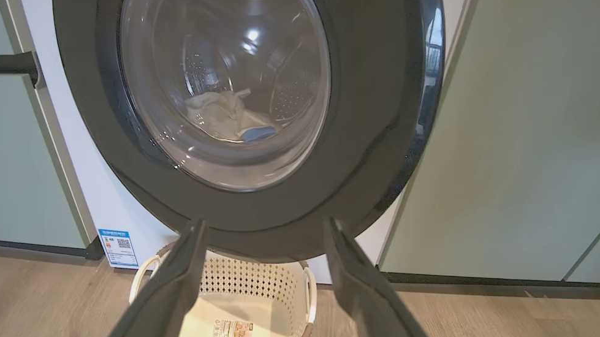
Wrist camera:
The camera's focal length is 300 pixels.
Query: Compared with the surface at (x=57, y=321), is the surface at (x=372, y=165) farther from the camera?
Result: no
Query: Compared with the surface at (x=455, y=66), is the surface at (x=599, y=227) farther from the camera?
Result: yes
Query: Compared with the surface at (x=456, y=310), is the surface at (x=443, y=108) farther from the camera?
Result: no
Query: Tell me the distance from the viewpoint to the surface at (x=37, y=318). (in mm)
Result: 534 mm from the camera.
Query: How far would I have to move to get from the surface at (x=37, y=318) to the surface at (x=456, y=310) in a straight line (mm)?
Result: The distance is about 886 mm.
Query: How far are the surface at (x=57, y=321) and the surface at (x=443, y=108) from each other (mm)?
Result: About 805 mm.
